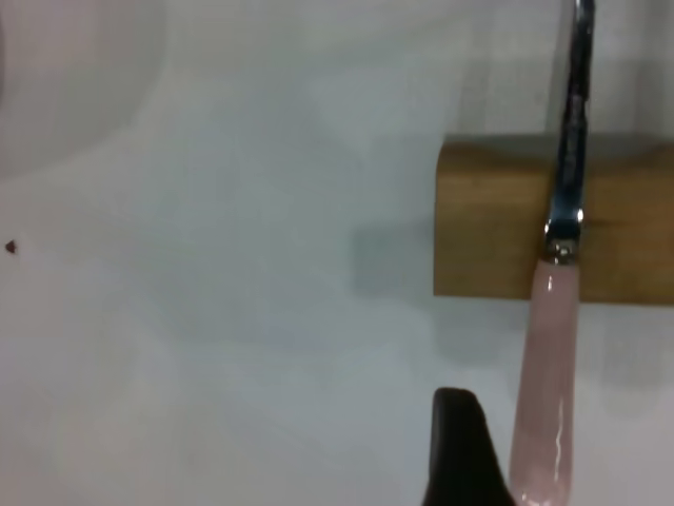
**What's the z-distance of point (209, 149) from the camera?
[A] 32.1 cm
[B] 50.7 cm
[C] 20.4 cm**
[C]

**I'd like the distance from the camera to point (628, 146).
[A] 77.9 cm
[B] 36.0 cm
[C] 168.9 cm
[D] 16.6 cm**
[D]

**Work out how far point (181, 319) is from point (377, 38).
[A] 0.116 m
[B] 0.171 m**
[A]

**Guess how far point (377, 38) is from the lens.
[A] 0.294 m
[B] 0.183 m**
[B]

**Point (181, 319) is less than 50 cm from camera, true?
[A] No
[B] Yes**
[B]

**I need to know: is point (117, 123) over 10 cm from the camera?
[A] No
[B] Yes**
[B]

